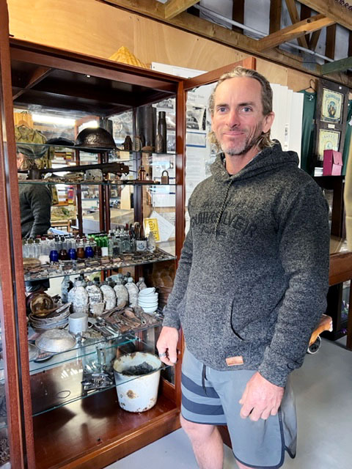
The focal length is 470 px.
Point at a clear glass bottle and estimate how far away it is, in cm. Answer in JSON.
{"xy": [132, 292], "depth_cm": 266.6}
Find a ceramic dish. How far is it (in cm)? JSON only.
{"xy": [55, 341], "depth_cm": 228.3}
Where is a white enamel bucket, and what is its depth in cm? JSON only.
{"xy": [138, 385], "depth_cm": 257.7}
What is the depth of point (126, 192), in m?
2.70
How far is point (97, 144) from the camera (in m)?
2.44
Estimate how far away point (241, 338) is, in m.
1.77
